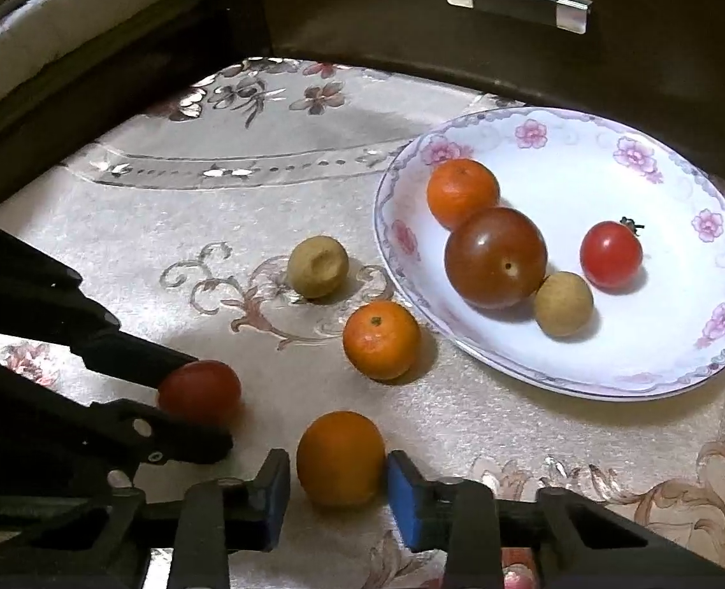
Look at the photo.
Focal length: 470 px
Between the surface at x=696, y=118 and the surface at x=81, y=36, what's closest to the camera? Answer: the surface at x=696, y=118
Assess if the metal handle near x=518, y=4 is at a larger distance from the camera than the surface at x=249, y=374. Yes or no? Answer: yes
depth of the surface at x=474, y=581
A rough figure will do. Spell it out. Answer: fifty-seven millimetres
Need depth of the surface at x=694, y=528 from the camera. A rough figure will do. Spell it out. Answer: one hundred thirty millimetres
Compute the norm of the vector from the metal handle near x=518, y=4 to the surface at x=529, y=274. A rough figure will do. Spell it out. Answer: one hundred eighty-three millimetres
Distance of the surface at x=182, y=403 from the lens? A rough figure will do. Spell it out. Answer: one hundred sixty-seven millimetres
